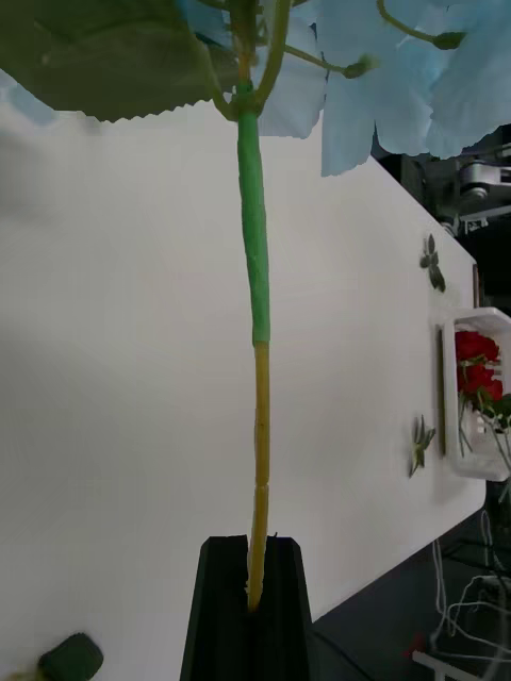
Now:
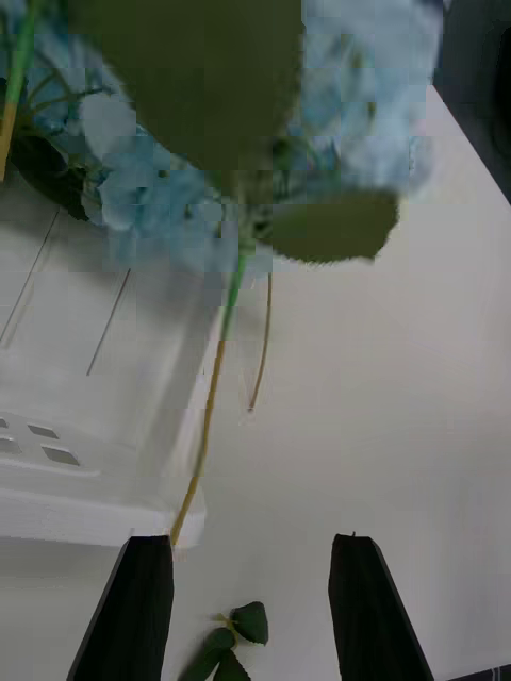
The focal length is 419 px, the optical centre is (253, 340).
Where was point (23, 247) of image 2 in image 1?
out of view
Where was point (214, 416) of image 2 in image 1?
out of view
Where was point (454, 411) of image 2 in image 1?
[300, 349]
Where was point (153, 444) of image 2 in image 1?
out of view
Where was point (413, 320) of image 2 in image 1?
[224, 266]
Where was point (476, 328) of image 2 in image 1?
[311, 256]
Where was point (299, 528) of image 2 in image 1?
[116, 535]
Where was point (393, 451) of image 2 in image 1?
[229, 413]
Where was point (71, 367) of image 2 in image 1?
out of view
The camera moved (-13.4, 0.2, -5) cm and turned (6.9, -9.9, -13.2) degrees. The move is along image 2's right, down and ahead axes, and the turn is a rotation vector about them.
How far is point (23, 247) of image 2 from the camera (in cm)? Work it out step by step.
Match in image 1: out of view, so can't triangulate
Depth ≈ 23.4 cm
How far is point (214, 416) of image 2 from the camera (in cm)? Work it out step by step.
Match in image 1: out of view, so can't triangulate
Depth ≈ 32.6 cm
